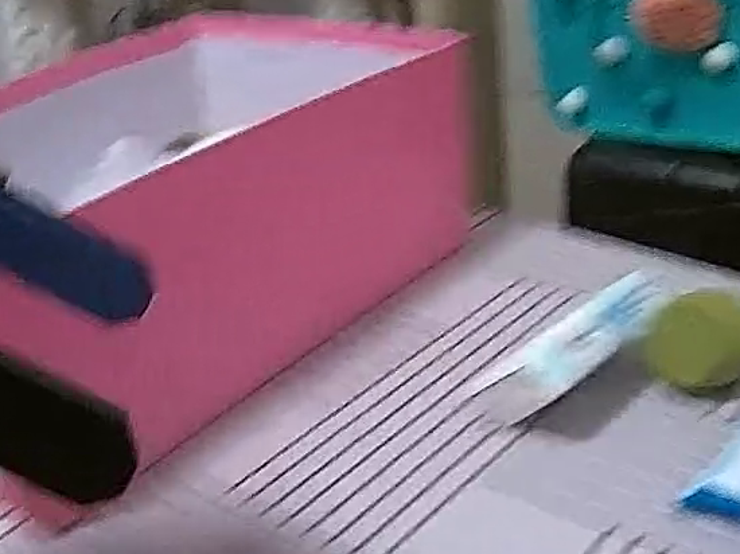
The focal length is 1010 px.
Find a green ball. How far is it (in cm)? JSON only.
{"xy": [701, 340], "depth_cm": 38.3}
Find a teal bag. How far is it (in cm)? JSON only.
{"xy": [701, 45], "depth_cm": 91.8}
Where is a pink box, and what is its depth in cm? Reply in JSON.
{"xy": [284, 219], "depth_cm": 39.5}
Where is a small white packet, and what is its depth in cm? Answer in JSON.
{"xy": [580, 354], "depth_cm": 36.2}
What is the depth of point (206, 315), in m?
0.370
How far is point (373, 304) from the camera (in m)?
0.466
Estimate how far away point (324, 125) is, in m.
0.398
